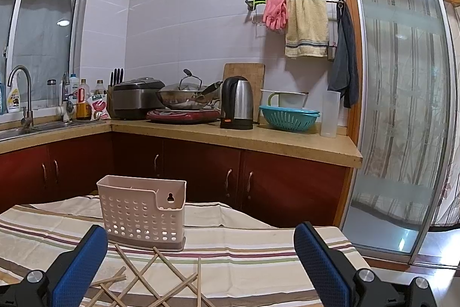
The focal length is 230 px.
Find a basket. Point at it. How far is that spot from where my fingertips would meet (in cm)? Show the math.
Where the fingertips would meet: pixel (201, 224), depth ≈ 12.9 cm
Basket: pixel (143, 211), depth ≈ 44.8 cm
Forward = object depth − fingertip depth = 44.8 − 12.9 = 31.9 cm
Right of the fingertips ≈ -11.4 cm
Down from the fingertips ≈ 6.5 cm
Distance = √(forward² + right² + down²) = √(31.9² + (-11.4)² + 6.5²) = 34.5 cm
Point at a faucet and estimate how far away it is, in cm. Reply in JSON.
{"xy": [28, 114], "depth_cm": 107.4}
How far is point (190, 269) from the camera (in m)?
0.418
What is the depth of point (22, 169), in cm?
74.8
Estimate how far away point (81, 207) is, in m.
0.659
